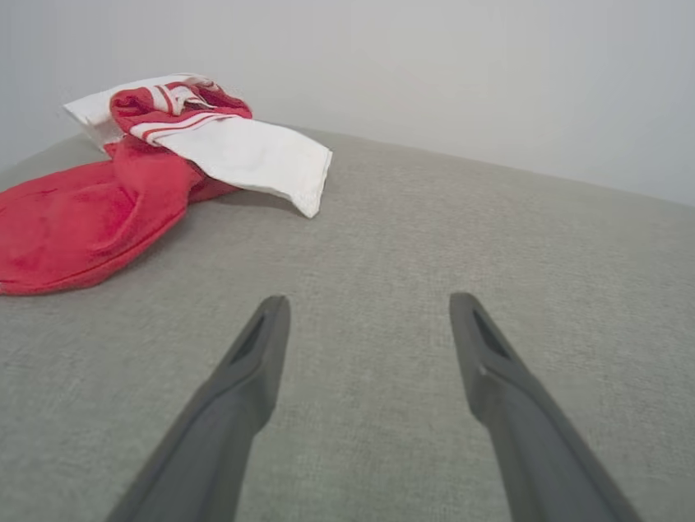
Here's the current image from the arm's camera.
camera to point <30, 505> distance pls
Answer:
17.0 cm
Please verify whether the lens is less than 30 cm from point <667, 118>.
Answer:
no
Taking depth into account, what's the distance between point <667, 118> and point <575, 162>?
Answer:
15.0 cm
